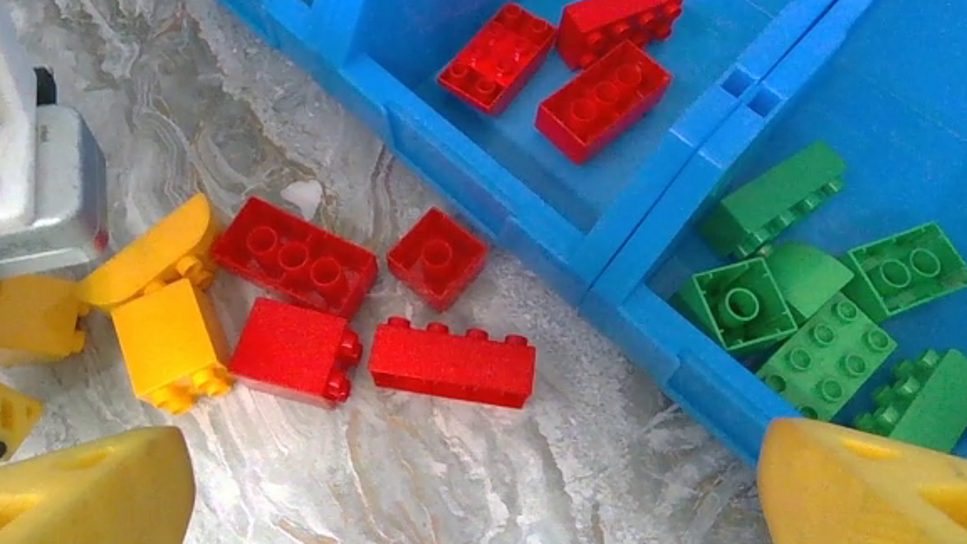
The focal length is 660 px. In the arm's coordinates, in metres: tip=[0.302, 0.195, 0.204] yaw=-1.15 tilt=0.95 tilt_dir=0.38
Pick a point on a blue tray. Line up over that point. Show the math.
Blue tray: pixel (486, 209)
Spot straight below the gripper: (452, 530)
Gap right in the picture ≈ 0.013 m
Gap up in the picture ≈ 0.119 m
Picture right, in the arm's axes = (cos(yaw), sin(yaw)) = (cos(-1.15), sin(-1.15)) = (0.408, -0.913)
Picture up, in the arm's axes = (-sin(yaw), cos(yaw)) = (0.913, 0.408)
Move = gap right × picture right + gap up × picture up = 0.013 × (0.408, -0.913) + 0.119 × (0.913, 0.408) = (0.114, 0.037) m
Target = tip + move = (0.302, 0.195) + (0.114, 0.037) = (0.416, 0.232) m
Distance to move = √(0.114² + 0.037²) = 0.120 m
Lined up before moving (within 0.02 m)? 0.120 ≥ 0.02, so no
